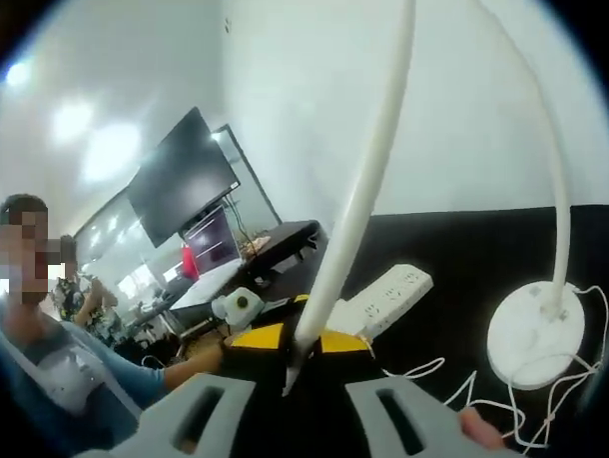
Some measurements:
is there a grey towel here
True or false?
False.
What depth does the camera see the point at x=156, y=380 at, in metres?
Approximately 0.31 m.
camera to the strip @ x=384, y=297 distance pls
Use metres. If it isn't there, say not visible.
Approximately 0.31 m.
